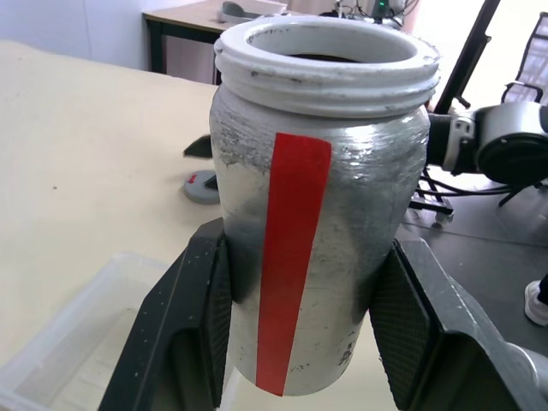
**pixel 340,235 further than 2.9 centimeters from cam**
yep

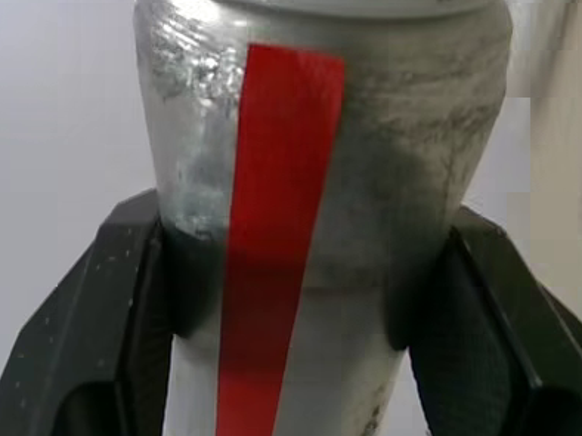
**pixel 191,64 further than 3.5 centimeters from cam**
yep

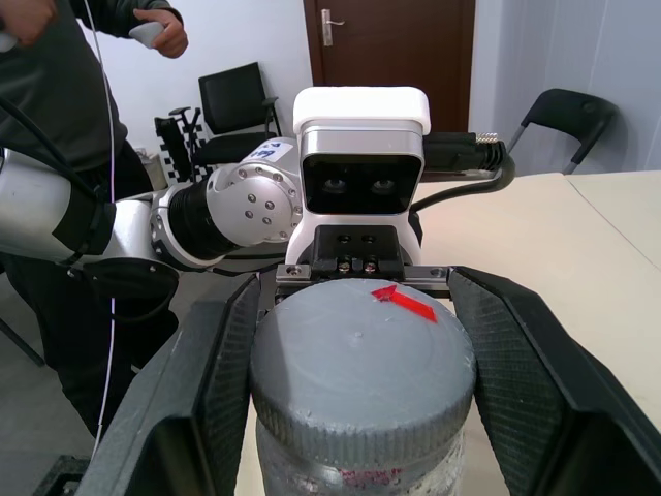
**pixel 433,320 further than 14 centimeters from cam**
nope

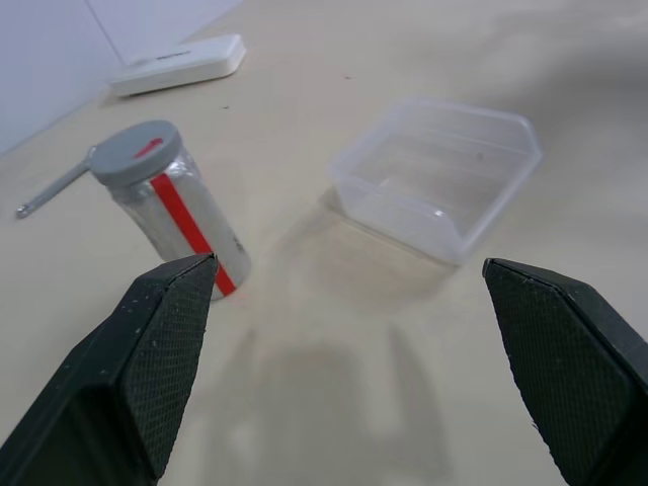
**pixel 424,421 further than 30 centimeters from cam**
nope

